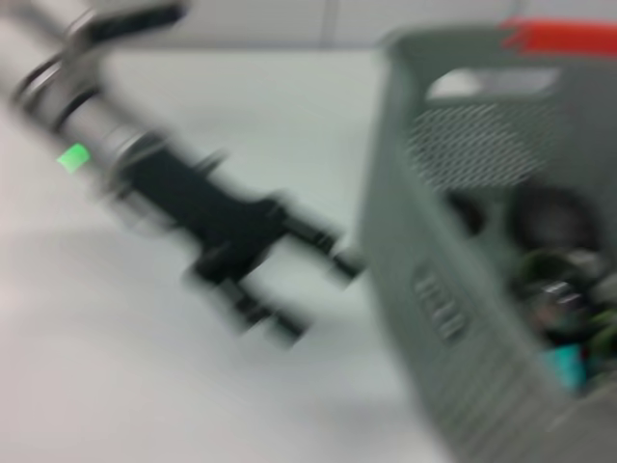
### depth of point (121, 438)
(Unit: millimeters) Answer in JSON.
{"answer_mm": 394}

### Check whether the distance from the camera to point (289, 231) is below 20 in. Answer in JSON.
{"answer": true}

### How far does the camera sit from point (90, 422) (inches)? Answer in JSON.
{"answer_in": 15.7}

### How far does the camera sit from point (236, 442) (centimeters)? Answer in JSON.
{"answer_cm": 40.7}

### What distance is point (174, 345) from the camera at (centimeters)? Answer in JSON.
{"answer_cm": 45.0}

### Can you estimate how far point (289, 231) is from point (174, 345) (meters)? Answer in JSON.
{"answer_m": 0.131}

